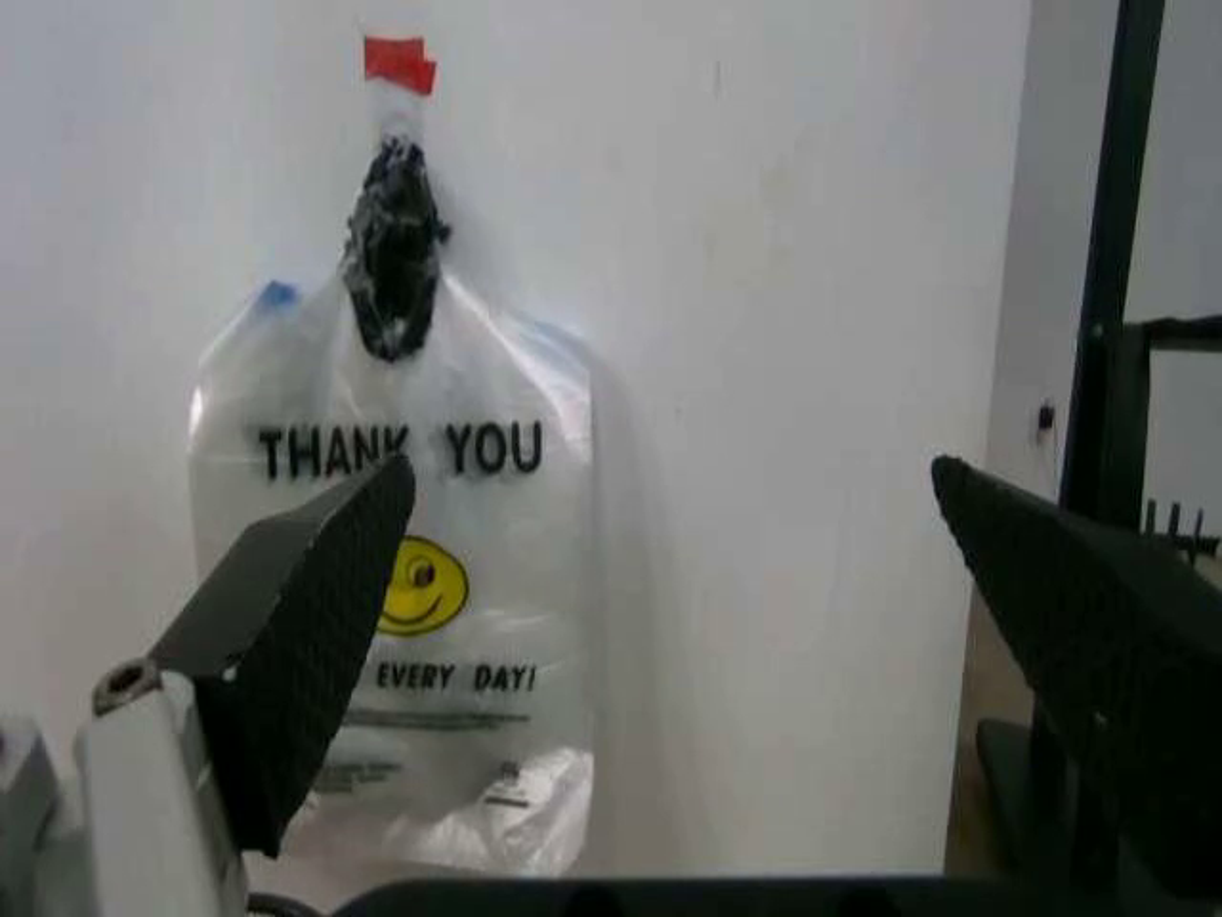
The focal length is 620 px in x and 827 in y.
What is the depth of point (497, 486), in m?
0.494
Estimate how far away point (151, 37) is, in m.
0.506
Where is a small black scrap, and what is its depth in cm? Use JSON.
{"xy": [396, 230], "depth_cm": 48.5}
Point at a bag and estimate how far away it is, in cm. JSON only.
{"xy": [461, 763], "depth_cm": 50.4}
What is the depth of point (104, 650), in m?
0.561
